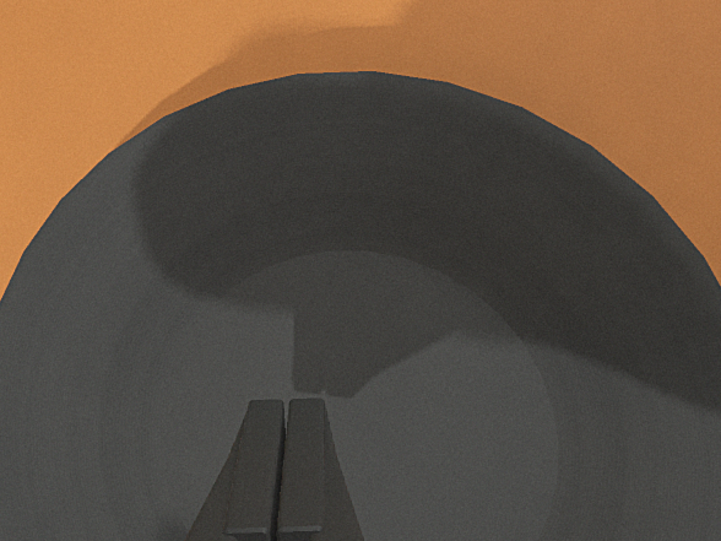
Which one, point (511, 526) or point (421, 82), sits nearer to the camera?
point (421, 82)

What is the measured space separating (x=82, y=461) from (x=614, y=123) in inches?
5.77

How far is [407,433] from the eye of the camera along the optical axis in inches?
6.26

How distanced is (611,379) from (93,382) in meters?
0.118

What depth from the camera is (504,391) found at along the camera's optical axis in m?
0.155

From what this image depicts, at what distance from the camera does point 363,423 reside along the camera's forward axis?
0.525ft

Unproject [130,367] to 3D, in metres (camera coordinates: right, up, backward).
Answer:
(-0.056, -0.024, -0.162)

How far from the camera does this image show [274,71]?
0.517ft

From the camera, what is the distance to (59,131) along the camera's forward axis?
0.166 m

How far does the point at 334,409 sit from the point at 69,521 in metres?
0.070

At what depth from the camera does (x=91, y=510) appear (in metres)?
0.162

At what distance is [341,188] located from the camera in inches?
5.81

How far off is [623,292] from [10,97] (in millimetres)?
152

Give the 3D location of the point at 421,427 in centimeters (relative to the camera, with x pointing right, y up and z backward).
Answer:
(1.4, -3.7, -15.8)

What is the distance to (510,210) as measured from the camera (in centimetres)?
14.1
